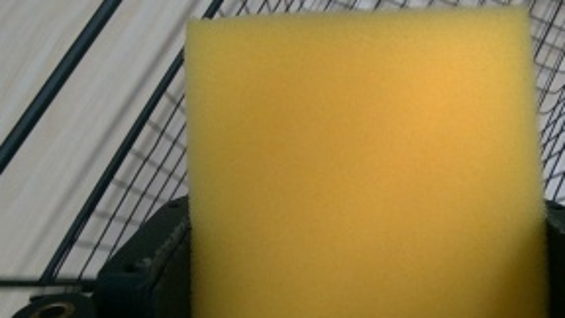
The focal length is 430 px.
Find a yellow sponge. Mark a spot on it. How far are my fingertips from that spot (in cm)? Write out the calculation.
Where the fingertips would meet: at (358, 218), depth ≈ 11.4 cm
Yellow sponge: at (361, 220), depth ≈ 7.9 cm
Ahead = object depth − fingertip depth = 7.9 − 11.4 = -3.5 cm
Right of the fingertips ≈ -0.2 cm
Down from the fingertips ≈ -0.2 cm
Straight-line distance = √(ahead² + right² + down²) = √((-3.5)² + (-0.2)² + (-0.2)²) = 3.5 cm
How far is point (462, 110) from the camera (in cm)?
8.0
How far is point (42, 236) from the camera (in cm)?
22.6
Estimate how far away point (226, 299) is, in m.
0.079
